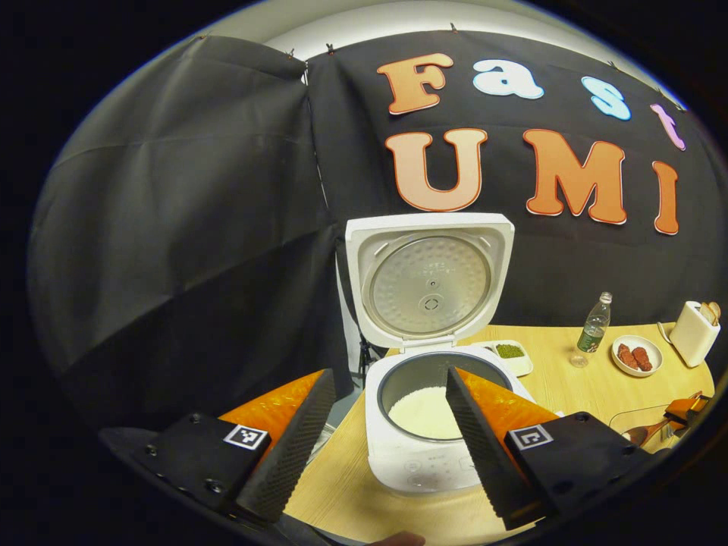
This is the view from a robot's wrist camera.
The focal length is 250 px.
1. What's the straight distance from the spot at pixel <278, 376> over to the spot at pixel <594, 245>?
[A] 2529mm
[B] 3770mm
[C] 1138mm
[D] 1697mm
[C] 1138mm
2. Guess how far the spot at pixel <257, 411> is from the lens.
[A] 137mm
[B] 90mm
[B] 90mm
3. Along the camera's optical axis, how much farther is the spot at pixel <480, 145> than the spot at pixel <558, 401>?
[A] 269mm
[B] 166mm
[A] 269mm
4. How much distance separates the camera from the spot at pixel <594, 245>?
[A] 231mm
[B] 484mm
[B] 484mm
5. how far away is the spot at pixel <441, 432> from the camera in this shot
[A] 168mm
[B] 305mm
[B] 305mm
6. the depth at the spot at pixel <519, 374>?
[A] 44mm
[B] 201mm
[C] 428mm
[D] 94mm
[C] 428mm
